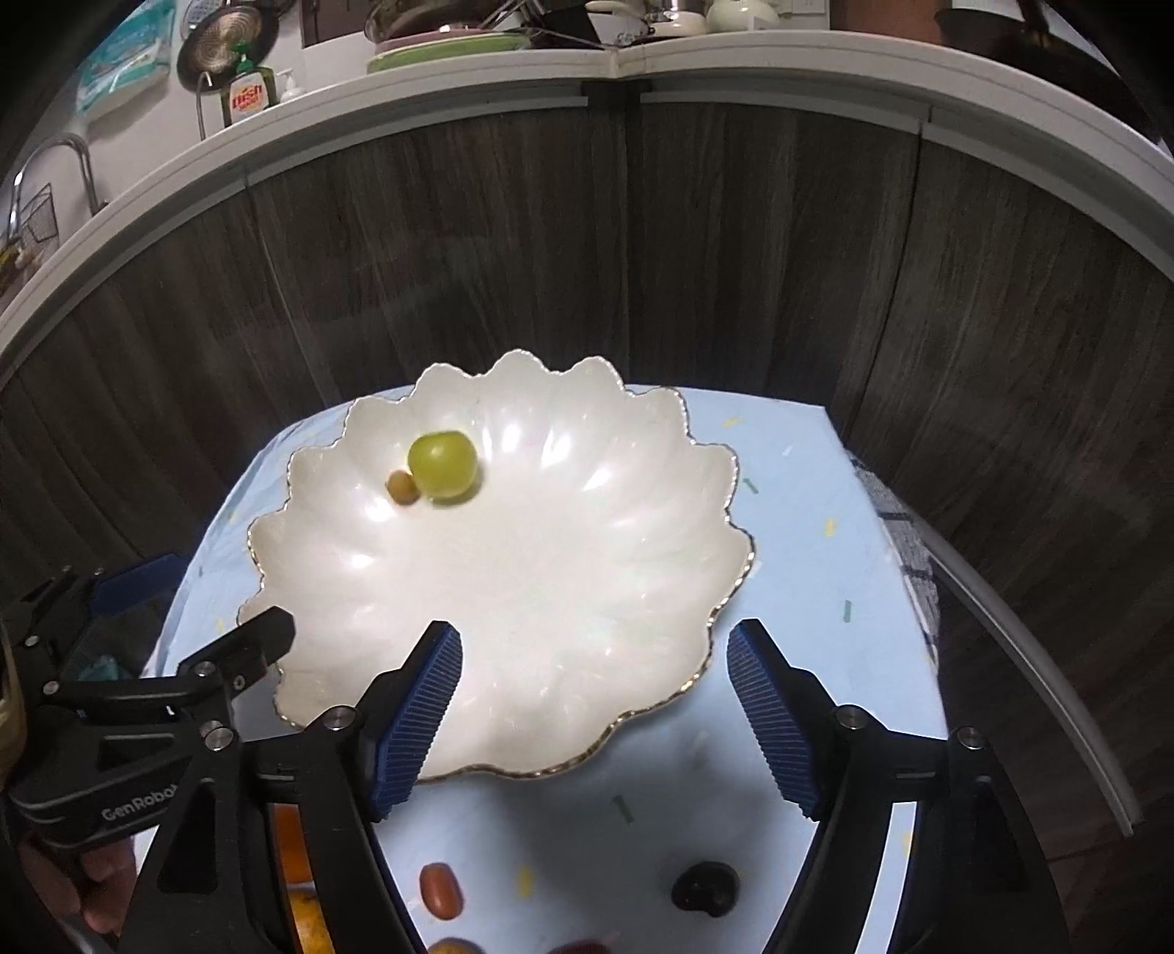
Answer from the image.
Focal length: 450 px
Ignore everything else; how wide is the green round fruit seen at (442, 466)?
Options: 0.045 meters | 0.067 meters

0.045 meters

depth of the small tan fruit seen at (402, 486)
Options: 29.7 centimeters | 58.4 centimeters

29.7 centimeters

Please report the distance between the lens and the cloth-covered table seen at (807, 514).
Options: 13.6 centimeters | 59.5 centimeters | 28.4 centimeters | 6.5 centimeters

28.4 centimeters

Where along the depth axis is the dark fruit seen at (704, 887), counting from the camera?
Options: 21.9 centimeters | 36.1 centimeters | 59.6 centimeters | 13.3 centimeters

13.3 centimeters

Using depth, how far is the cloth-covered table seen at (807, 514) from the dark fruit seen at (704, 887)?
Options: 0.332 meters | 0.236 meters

0.236 meters

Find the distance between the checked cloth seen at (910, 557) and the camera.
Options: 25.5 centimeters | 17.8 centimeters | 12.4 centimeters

25.5 centimeters

